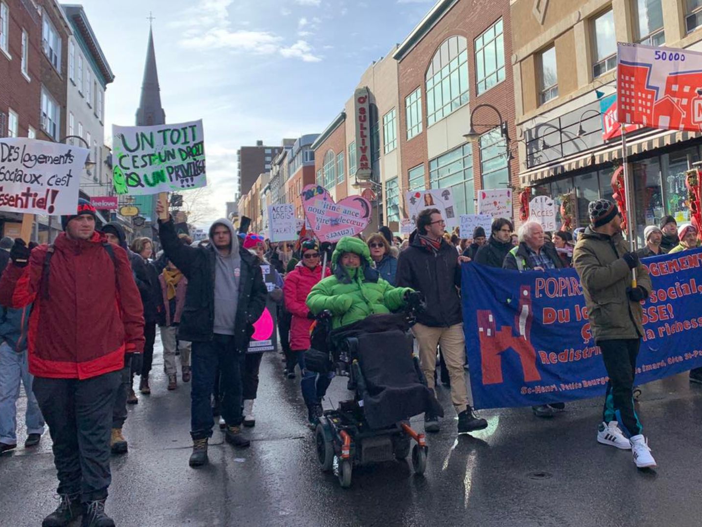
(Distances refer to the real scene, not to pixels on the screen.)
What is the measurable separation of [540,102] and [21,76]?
58.0 ft

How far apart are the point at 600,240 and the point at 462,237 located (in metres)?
9.93

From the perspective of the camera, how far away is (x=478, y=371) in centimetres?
583

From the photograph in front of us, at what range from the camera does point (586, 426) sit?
18.0 ft

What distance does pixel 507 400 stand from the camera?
585 cm

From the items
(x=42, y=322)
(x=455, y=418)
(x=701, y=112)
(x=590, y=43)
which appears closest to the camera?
(x=42, y=322)

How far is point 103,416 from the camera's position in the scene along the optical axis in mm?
3912

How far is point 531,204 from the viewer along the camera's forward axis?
15429 millimetres

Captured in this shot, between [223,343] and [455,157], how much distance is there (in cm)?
2199

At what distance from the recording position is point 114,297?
4.05m

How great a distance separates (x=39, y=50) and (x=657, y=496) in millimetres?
26511

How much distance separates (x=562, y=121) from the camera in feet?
58.8

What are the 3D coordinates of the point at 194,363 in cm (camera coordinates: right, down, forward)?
(-129, 83, 522)

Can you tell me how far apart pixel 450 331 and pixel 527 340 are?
3.08 feet

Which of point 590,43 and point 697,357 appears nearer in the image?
point 697,357

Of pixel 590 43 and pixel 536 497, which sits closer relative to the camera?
pixel 536 497

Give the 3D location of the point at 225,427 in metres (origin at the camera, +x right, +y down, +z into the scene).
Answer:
(-1.17, 1.54, 5.88)

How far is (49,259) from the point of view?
3.92m

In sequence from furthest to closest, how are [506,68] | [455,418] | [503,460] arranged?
1. [506,68]
2. [455,418]
3. [503,460]

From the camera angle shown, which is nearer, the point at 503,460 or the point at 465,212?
the point at 503,460

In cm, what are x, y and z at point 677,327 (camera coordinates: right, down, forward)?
(363, 71, 662)

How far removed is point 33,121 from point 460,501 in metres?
24.1

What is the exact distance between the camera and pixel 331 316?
4.78m
